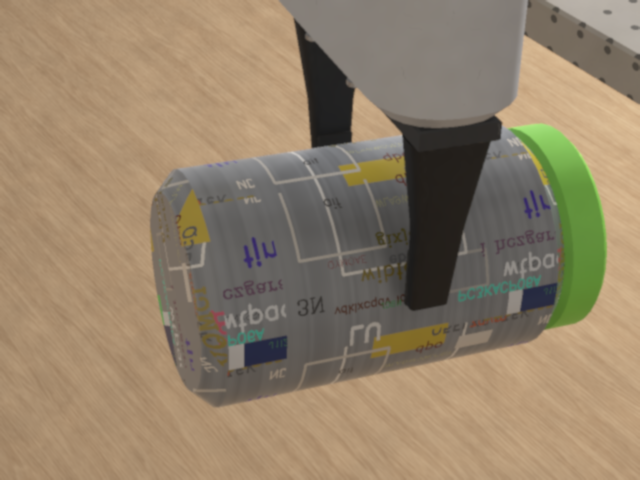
<question>Tell me if the point at x=458, y=314 is beyond 700 mm from the camera. Answer yes or no.</question>
<answer>no</answer>
<question>Who's closer to the camera, the jar at x=334, y=263 or the point at x=64, y=463?</question>
<answer>the jar at x=334, y=263</answer>
<question>Check whether the distance from the camera to the point at x=153, y=116 is below 4900 mm. Answer yes or no.</question>
<answer>yes</answer>
<question>Quick one: depth of the point at x=588, y=164?</question>
<answer>roughly 2130 mm</answer>
<question>At what distance from the camera does the point at x=521, y=222 appear?</question>
<answer>roughly 381 mm</answer>
<question>What's the range from the camera to the point at x=386, y=20?</question>
<answer>roughly 313 mm</answer>
